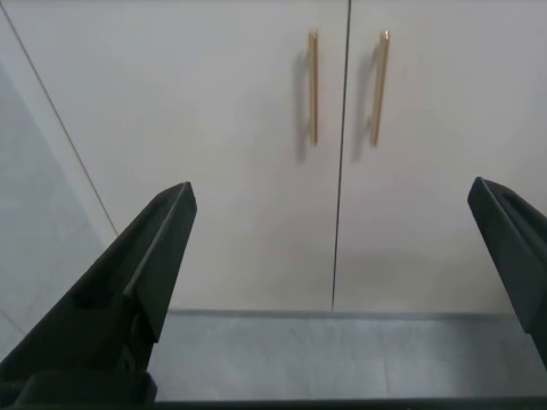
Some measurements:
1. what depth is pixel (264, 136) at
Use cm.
51.9
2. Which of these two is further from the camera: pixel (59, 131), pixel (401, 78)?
pixel (59, 131)
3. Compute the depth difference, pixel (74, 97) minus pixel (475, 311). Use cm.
-24.9
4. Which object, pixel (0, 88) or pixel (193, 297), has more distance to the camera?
pixel (193, 297)
